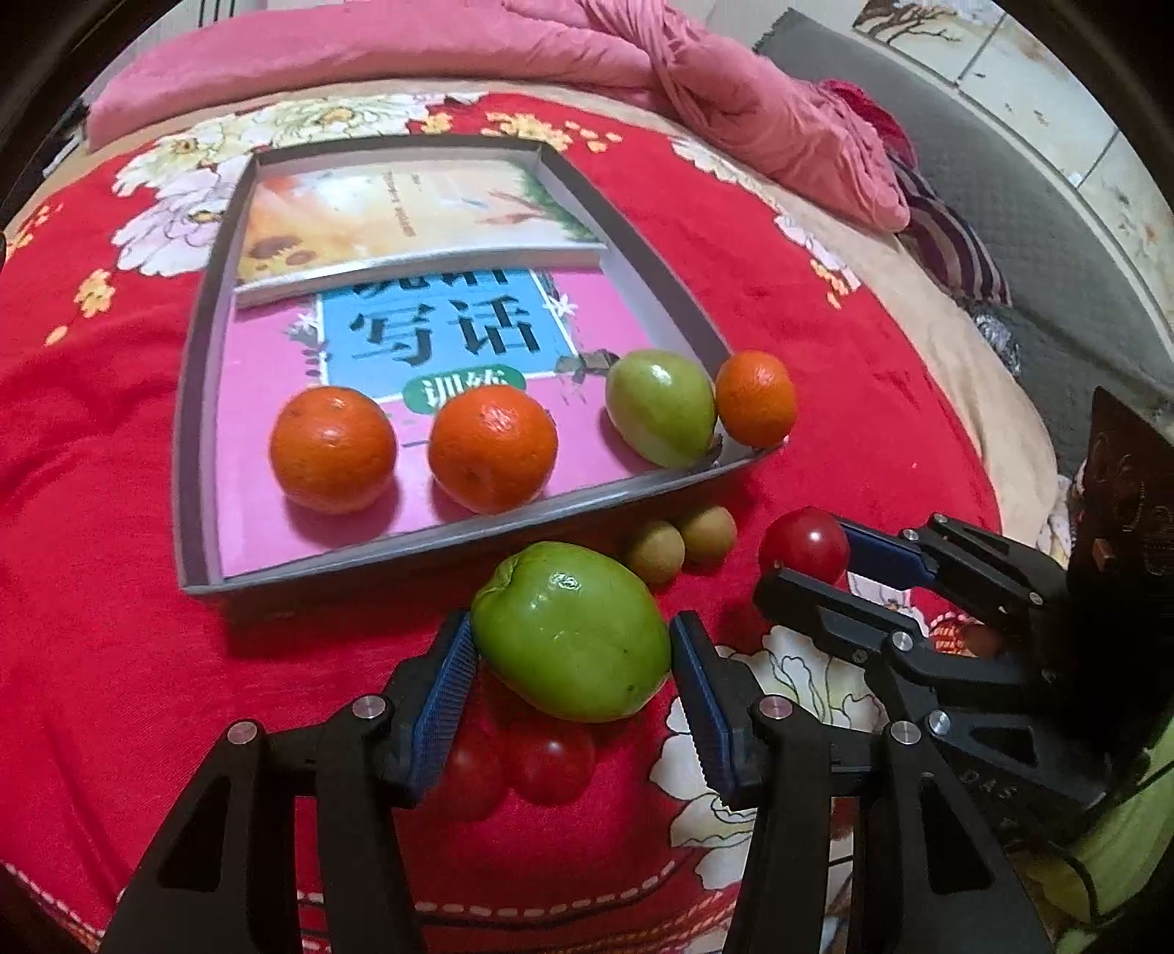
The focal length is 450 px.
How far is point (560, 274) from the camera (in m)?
0.228
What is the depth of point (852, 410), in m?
0.263
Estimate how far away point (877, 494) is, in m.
0.234
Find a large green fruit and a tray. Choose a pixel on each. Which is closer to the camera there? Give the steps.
Large green fruit: at (569, 627), depth ≈ 9.8 cm
Tray: at (596, 296), depth ≈ 23.0 cm
Compare the depths: 9.8 < 23.0
Answer: large green fruit
